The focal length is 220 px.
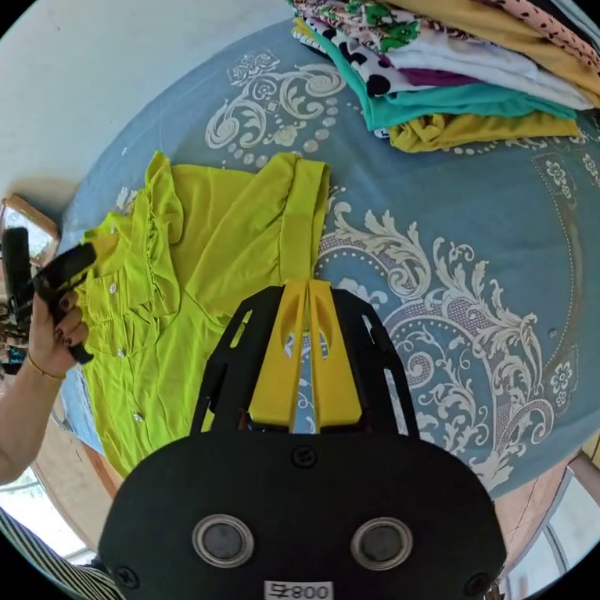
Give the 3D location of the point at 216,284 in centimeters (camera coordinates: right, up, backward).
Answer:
(-12.9, 2.3, -32.2)

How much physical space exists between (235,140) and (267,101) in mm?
106

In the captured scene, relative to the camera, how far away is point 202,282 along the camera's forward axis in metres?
0.327

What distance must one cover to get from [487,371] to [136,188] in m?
0.815

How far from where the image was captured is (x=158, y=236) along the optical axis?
0.366 metres

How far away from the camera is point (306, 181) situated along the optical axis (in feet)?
0.883

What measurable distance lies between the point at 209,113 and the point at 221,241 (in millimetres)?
354

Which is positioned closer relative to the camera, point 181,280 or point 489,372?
point 489,372

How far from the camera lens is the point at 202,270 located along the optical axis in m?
0.320

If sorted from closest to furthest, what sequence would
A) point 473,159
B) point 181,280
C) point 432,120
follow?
point 432,120 < point 473,159 < point 181,280

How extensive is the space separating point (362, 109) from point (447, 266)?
0.911 feet

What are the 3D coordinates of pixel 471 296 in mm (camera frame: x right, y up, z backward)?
(213, 2, -223)

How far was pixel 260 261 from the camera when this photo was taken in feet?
0.981

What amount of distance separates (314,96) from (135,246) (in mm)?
497

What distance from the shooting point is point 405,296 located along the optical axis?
25.0cm

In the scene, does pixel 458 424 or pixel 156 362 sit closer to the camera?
pixel 458 424

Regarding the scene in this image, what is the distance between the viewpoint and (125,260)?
1.430 ft

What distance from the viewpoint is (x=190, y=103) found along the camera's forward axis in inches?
15.00

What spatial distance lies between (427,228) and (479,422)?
27.7cm

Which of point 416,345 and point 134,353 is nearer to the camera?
point 416,345

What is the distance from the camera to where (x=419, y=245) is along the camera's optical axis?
24.4 cm

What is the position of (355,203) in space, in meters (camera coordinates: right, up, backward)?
(0.075, 0.128, -0.269)

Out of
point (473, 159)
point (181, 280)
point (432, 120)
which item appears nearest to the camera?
point (432, 120)
